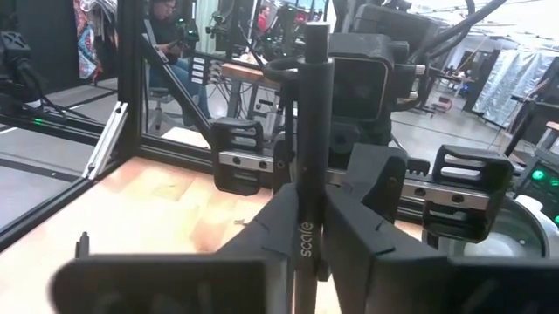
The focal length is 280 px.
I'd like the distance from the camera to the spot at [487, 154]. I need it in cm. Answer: 16.4 cm
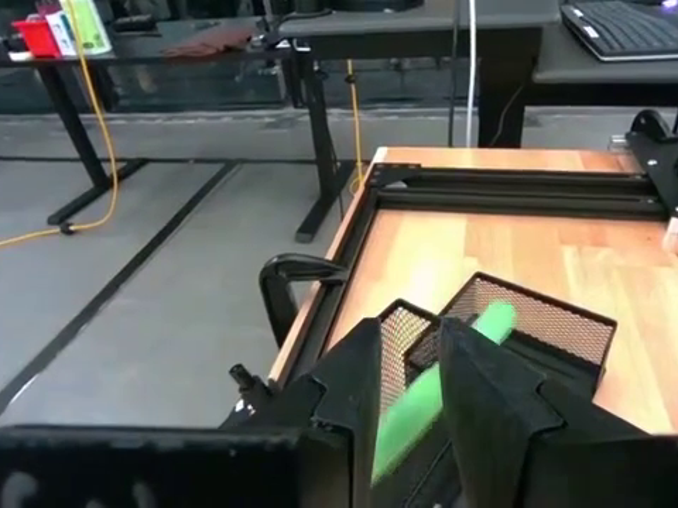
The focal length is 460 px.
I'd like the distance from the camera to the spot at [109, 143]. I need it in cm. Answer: 297.1 cm
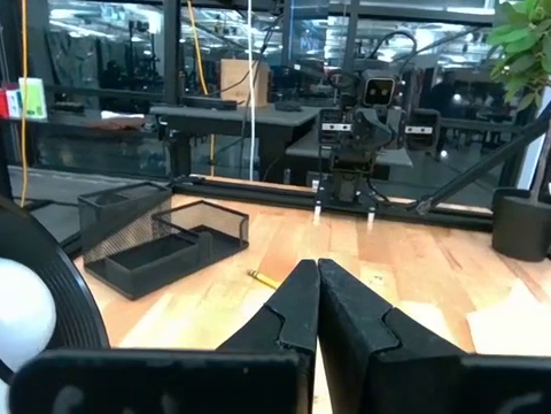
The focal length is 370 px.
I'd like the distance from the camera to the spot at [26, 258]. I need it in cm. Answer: 19.5 cm
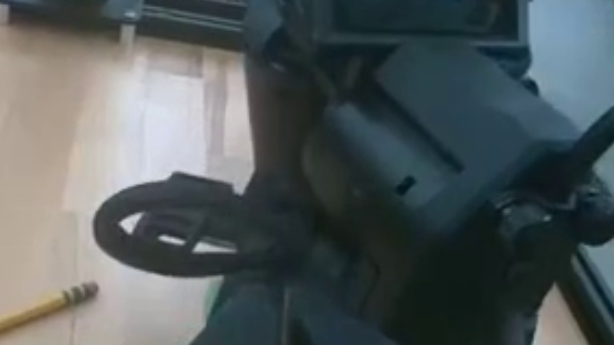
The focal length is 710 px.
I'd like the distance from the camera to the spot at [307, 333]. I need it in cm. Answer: 8.8 cm
